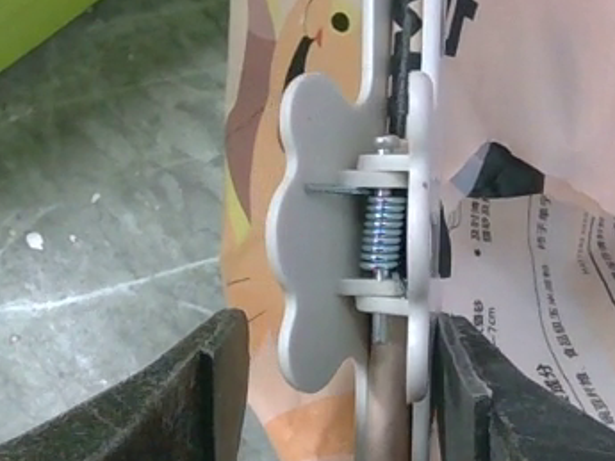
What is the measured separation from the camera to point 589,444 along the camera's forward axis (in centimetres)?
8.2

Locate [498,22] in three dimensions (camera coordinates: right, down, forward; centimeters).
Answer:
(3.8, -4.1, 15.1)

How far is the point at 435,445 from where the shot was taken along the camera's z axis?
0.465 feet

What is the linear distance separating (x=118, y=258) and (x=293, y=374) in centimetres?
19.5

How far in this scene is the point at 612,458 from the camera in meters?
0.077

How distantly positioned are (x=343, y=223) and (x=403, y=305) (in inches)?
0.68

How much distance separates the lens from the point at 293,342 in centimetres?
12.0

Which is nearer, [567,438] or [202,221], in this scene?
[567,438]

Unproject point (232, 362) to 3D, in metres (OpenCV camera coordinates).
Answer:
(-0.014, 0.025, 0.147)

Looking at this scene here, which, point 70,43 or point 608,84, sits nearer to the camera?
point 608,84

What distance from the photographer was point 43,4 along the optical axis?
292 millimetres

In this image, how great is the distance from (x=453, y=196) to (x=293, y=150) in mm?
48

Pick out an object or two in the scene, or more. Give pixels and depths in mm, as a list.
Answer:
- long metal clip (387, 221): 129 mm

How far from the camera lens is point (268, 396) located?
18.0 cm

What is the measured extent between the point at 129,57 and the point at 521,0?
0.200 m

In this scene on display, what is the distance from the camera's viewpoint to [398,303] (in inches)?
5.12

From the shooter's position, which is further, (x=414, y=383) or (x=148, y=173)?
(x=148, y=173)

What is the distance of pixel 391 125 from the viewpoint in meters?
0.135
